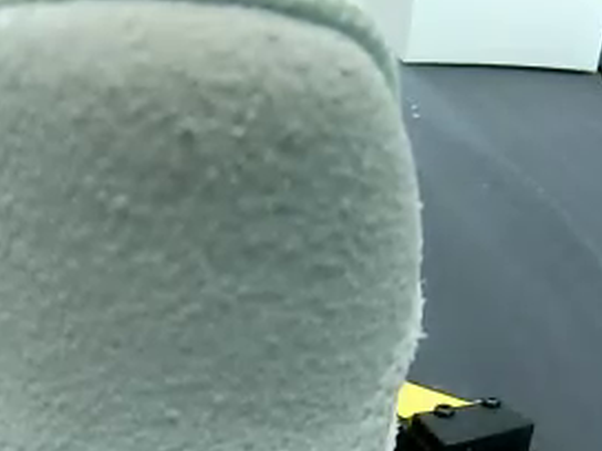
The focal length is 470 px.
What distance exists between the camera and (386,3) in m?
0.42

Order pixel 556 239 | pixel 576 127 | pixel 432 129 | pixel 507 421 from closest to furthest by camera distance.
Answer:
pixel 507 421
pixel 556 239
pixel 432 129
pixel 576 127

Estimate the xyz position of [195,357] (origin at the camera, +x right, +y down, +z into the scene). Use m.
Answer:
(-0.011, 0.014, 0.046)

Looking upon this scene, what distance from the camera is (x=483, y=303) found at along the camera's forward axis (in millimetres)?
172

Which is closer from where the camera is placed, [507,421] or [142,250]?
[142,250]

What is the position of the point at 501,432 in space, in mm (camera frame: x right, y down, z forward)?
(38, 36, 74)

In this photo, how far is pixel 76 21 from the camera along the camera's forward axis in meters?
0.04

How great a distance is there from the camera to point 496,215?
0.729 ft

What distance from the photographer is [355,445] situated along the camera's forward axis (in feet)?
0.18

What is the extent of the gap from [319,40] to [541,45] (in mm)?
516

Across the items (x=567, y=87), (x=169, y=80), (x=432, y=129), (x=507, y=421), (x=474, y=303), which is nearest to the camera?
(x=169, y=80)

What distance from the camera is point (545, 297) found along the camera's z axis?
0.18 metres

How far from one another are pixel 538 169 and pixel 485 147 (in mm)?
38

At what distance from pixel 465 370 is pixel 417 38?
338 millimetres

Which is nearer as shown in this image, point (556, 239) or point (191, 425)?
point (191, 425)

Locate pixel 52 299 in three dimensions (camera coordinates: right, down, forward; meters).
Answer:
(-0.025, 0.008, 0.042)

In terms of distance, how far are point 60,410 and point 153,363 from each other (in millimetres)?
13

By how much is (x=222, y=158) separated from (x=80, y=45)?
17 mm

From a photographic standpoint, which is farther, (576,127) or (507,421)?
(576,127)

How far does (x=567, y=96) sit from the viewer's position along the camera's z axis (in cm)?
40.2

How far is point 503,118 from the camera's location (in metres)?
0.33

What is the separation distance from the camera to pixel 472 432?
0.07m

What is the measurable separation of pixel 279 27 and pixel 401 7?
1.333ft
